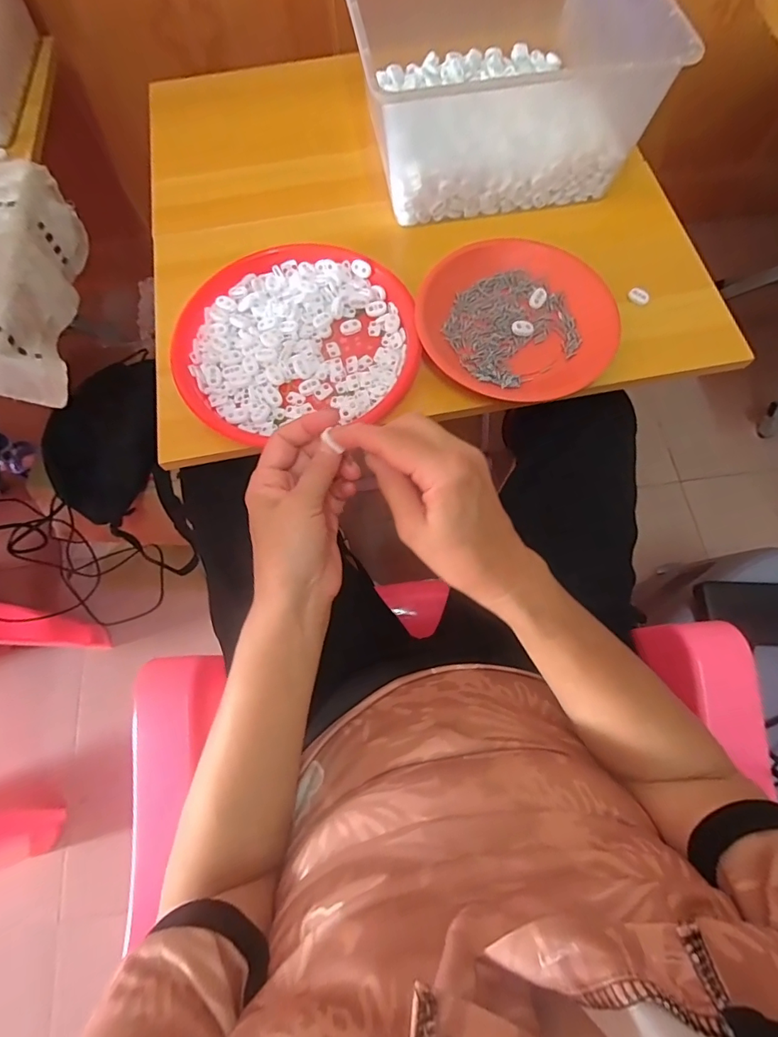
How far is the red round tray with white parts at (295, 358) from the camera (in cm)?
47.8
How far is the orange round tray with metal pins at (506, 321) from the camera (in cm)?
49.2
